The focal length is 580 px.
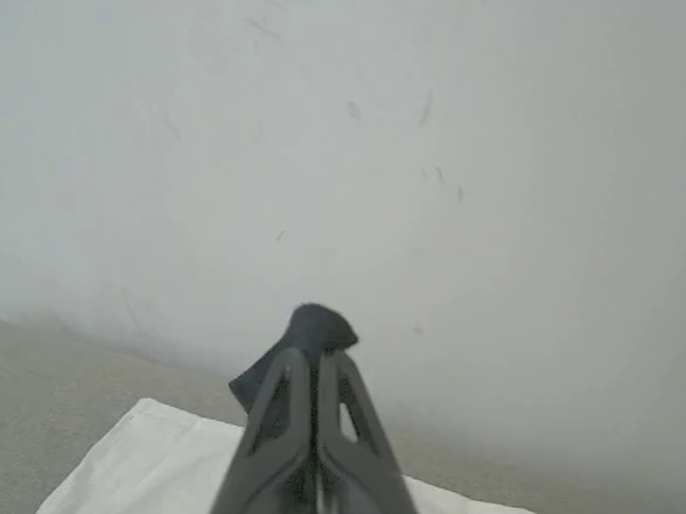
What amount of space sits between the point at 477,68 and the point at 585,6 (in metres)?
0.079

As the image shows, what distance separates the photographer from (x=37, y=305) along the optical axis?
2.622 ft

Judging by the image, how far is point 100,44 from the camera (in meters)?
0.549

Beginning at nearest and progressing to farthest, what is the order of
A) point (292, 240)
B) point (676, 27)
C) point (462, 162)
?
point (676, 27), point (462, 162), point (292, 240)

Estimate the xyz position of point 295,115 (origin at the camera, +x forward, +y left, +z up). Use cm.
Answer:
(50.7, 4.2, 12.2)

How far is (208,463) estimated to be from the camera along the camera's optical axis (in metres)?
0.447

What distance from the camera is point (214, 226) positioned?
0.600 meters

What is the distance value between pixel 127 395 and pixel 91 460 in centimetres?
9.7

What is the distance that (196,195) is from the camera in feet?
1.932

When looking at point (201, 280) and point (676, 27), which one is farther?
point (201, 280)

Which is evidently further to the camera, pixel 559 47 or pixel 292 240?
pixel 292 240

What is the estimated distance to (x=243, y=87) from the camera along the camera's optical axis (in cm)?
51.5

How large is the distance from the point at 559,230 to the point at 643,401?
17.9 cm

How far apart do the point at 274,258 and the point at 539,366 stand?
0.275 meters

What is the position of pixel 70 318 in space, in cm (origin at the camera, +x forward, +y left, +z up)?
(77.9, 38.1, -8.7)

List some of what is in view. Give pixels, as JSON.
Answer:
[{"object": "black cloth", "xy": [309, 323]}]

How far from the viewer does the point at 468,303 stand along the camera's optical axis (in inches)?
20.77

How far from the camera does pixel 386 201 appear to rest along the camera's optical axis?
1.678 ft
